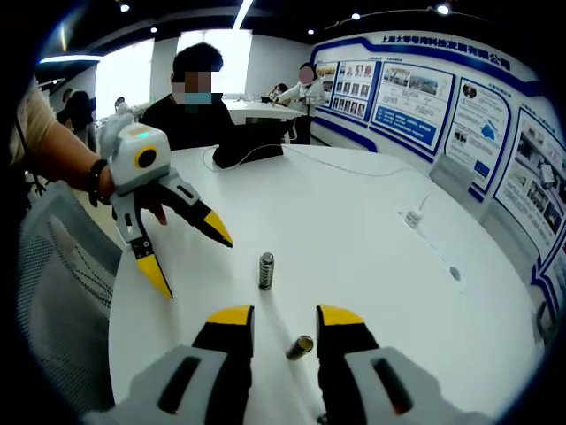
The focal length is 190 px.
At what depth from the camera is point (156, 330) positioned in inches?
5.62

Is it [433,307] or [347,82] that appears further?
[347,82]

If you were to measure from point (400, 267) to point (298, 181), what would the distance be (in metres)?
0.307

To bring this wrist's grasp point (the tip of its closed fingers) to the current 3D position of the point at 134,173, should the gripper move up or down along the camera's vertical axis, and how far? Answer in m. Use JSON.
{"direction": "up", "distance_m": 0.108}

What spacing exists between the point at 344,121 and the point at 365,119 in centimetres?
54.9

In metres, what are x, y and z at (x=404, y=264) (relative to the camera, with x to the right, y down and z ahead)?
(0.212, 0.082, 0.279)

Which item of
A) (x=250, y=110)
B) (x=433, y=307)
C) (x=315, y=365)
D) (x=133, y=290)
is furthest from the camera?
(x=250, y=110)

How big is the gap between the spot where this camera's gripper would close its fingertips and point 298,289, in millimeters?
104

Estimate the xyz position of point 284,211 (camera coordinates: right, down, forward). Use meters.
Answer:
(-0.004, -0.014, 0.352)

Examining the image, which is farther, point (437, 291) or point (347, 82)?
point (347, 82)

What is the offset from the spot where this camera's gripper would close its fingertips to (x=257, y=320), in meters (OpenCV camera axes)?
(-0.036, 0.052, 0.058)

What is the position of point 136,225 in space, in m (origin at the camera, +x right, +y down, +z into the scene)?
(-0.155, 0.007, 0.148)

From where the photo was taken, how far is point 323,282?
23.7 centimetres

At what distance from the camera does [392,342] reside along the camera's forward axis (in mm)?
168

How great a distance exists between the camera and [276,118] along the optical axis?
1971 mm

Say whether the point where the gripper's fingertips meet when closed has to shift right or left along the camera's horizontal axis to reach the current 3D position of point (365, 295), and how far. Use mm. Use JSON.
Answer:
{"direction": "right", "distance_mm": 105}

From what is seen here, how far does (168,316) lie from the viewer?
16.2 cm

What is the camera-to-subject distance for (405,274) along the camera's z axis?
10.27 inches

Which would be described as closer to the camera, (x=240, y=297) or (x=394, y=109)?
(x=240, y=297)

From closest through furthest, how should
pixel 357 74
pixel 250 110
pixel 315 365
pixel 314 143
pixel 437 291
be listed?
pixel 315 365 → pixel 437 291 → pixel 250 110 → pixel 357 74 → pixel 314 143

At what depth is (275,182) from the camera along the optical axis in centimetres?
43.6

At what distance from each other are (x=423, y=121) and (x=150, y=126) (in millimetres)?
2495

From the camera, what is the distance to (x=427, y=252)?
12.17 inches

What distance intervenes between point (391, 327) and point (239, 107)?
7.779 feet

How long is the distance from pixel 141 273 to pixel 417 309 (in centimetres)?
40.5

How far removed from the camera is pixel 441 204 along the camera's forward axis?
54.1 cm

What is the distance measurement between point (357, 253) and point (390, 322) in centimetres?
12.7
